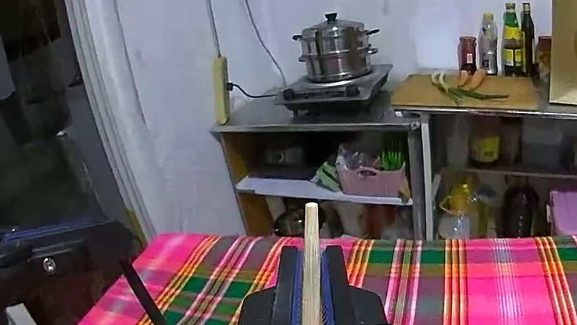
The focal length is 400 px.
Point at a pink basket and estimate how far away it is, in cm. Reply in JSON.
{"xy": [358, 182], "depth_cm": 127.6}
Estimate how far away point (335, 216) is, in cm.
162.8
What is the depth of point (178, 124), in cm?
126.3
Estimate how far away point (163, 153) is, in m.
1.222
